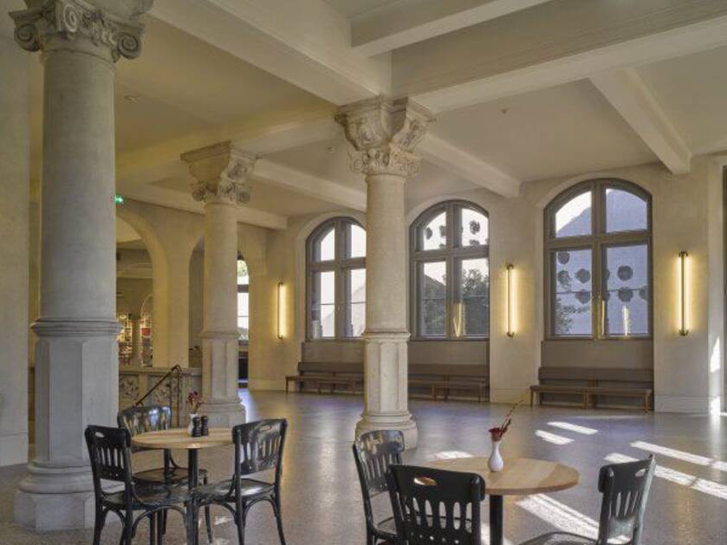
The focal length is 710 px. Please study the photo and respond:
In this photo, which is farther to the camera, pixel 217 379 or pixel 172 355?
pixel 172 355

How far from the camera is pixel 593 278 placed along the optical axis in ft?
43.6

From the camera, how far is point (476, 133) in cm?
1066

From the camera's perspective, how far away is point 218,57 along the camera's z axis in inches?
299

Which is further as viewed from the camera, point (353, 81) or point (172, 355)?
point (172, 355)

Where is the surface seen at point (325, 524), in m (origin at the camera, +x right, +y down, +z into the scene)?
(-0.26, 1.77, 4.96)

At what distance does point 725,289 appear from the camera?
12.0 metres

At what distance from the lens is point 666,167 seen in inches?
477

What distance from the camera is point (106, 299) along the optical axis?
5069 mm

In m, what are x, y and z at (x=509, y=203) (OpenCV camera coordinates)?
(2.95, -1.41, 14.16)

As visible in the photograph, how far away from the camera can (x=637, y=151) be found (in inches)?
456

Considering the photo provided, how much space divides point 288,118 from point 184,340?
8.28 m

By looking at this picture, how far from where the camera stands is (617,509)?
2.68 metres

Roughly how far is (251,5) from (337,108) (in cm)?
245

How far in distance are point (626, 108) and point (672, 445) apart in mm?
4115

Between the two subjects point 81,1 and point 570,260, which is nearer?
point 81,1

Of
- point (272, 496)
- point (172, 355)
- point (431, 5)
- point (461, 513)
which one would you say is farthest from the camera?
point (172, 355)

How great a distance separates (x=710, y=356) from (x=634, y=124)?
4.87m

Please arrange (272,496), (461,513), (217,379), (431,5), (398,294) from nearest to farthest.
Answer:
(461,513)
(272,496)
(431,5)
(398,294)
(217,379)

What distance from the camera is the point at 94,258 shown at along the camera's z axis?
5.01m

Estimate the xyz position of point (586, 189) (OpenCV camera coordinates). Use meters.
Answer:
(4.29, -1.60, 13.37)

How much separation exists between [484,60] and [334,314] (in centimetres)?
1087

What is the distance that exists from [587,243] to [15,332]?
32.7ft
